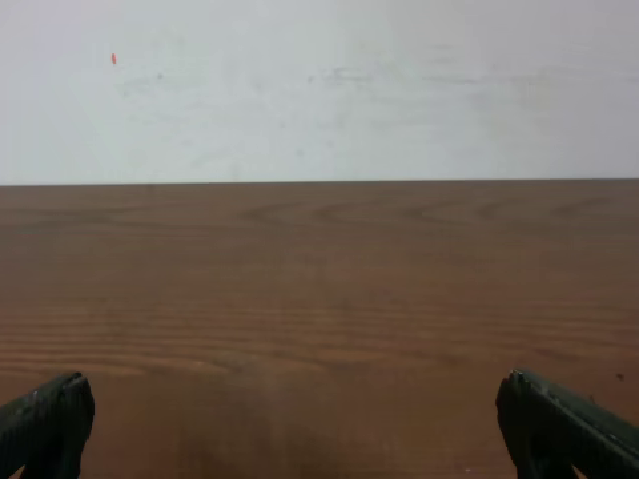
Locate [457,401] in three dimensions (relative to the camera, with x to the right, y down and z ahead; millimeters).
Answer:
(95, 113, 305)

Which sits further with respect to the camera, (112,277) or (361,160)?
(361,160)

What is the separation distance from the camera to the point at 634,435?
0.07m

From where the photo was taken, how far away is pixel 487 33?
554mm

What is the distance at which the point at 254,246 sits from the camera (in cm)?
46.7

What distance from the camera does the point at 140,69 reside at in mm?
530

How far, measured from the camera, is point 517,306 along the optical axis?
0.40m

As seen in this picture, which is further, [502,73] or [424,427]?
[502,73]

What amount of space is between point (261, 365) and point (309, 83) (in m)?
0.38

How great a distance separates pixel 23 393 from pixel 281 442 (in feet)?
0.61

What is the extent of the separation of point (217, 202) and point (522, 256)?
0.36m

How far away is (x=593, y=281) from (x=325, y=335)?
0.915ft

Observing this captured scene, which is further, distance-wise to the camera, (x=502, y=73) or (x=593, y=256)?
(x=502, y=73)

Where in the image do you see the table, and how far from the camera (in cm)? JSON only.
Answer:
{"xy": [294, 266], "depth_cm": 44.0}

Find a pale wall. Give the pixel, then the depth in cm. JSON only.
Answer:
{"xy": [294, 80], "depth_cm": 55.8}

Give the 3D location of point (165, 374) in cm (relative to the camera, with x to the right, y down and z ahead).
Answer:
(-11.3, 9.9, 31.1)

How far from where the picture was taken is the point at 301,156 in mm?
611

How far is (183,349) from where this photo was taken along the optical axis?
13.15 inches

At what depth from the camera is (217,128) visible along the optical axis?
1.897ft
